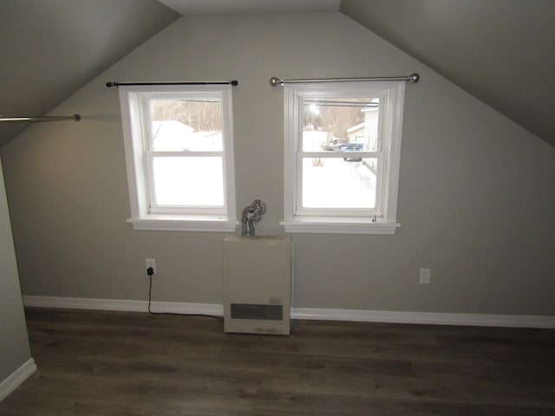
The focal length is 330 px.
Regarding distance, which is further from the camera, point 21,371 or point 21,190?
point 21,190

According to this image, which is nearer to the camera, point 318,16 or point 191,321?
point 318,16

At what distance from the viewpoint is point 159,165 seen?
8.56ft

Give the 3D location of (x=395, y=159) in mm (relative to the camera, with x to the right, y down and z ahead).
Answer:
(827, -342, 2281)

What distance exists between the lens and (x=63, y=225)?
8.65ft

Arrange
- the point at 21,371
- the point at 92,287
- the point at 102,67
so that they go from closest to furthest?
the point at 21,371
the point at 102,67
the point at 92,287

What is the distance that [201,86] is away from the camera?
230 centimetres

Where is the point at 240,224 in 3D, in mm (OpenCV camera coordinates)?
(-281, 129, 2492)

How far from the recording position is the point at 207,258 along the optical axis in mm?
2592

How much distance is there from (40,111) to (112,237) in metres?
1.04

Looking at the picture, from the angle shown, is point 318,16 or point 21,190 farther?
point 21,190

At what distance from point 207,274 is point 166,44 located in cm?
172

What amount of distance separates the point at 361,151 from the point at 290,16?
1037 millimetres

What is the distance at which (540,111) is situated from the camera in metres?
1.72

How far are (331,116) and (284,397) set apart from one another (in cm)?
185

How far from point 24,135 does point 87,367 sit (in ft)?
5.79

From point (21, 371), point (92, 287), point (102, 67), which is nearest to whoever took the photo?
point (21, 371)

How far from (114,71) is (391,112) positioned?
1.98 m

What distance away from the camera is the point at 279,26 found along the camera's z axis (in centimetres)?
219

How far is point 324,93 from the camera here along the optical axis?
2312 mm

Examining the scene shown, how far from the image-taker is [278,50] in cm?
222

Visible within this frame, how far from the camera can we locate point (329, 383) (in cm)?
192

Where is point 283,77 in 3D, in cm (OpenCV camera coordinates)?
(4, -90, 224)
